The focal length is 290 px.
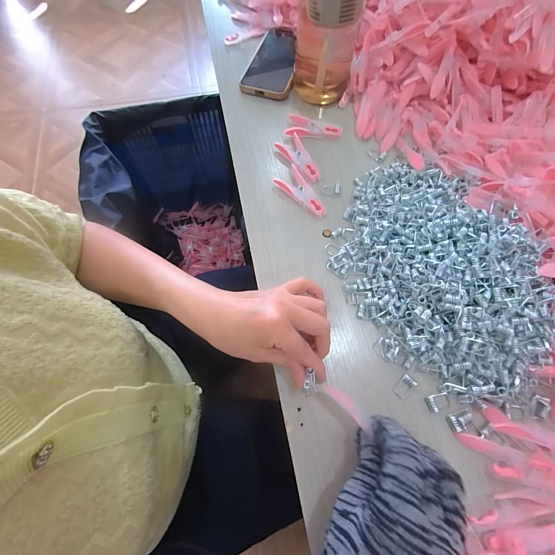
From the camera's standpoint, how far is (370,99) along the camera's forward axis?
401mm

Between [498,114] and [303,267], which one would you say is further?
[498,114]

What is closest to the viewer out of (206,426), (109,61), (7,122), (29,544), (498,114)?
(29,544)

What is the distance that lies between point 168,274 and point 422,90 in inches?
16.65

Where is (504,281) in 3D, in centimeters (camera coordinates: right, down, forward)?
(22.3, 0.4, 28.1)

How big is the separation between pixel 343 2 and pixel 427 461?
459mm

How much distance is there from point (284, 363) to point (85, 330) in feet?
0.551

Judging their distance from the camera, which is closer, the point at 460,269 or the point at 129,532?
the point at 129,532

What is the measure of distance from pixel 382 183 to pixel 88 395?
14.64 inches

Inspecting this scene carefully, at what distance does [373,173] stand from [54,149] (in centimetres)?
169.0

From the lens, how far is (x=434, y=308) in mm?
294

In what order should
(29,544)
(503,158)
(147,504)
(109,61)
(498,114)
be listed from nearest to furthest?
(29,544)
(147,504)
(503,158)
(498,114)
(109,61)

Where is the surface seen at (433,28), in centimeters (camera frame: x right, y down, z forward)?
(20.6, -32.9, 37.8)

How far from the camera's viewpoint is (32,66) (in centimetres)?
161.2

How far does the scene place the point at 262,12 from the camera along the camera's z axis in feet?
1.660

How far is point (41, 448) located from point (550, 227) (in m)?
0.478

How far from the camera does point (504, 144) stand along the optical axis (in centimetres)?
35.4

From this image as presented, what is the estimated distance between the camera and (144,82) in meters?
1.534

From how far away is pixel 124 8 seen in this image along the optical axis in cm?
178.2

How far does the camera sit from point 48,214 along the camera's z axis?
0.281 meters

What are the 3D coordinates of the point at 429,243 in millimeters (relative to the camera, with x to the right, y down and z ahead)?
(163, -37, 308)

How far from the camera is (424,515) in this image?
0.572ft

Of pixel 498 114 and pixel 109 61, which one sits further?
pixel 109 61
